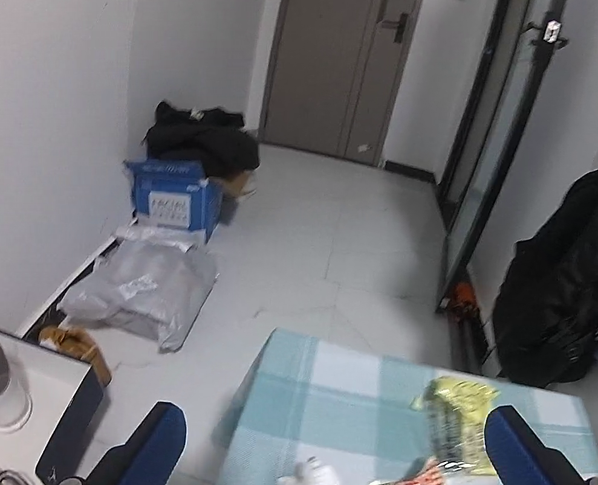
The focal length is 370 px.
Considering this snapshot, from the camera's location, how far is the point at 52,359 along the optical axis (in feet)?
1.950

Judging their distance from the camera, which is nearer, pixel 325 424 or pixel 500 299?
pixel 325 424

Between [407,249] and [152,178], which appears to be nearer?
[152,178]

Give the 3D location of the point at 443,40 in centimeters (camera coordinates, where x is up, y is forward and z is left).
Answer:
(130.9, 196.9, -85.0)

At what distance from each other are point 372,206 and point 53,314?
1501 millimetres

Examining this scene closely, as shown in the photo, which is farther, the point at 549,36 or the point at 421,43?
the point at 421,43

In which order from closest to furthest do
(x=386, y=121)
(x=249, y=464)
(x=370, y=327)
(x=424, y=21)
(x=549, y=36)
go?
(x=249, y=464)
(x=549, y=36)
(x=370, y=327)
(x=424, y=21)
(x=386, y=121)

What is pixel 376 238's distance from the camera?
1.574m

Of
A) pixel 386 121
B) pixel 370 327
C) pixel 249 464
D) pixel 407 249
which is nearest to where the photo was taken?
pixel 249 464

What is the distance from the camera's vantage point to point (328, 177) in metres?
2.130

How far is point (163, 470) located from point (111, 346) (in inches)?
36.34

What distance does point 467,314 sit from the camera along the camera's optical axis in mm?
1109

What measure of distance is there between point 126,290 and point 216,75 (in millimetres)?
1286

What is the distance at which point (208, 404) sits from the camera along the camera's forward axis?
2.519 ft

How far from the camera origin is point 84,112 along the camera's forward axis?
2.812ft

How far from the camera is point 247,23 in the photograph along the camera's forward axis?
1.876 meters

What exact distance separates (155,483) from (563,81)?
1.172 m

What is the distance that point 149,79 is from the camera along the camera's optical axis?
1147mm

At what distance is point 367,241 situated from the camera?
1537mm

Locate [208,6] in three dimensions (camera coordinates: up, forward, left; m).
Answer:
(1.048, 1.364, 0.407)

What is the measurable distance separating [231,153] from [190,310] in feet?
1.779

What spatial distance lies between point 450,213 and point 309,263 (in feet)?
3.293

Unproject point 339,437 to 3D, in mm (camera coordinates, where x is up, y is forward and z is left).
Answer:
(-181, 312, -36)
